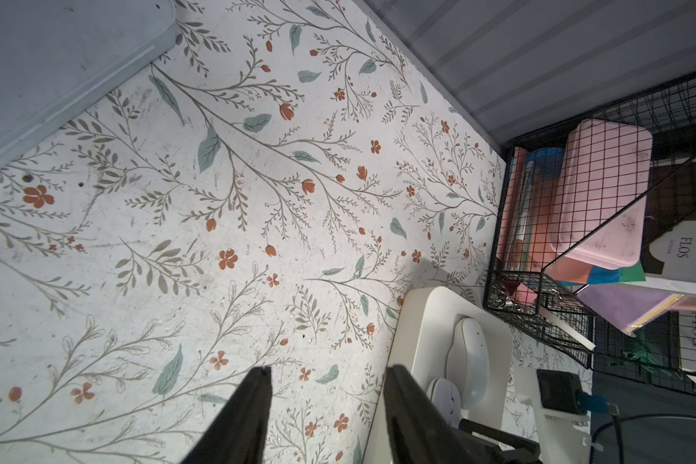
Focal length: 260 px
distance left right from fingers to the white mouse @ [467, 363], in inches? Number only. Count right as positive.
7.2
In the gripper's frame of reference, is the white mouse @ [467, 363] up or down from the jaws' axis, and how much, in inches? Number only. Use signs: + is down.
8.0
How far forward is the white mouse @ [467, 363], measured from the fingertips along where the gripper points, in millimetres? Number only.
163
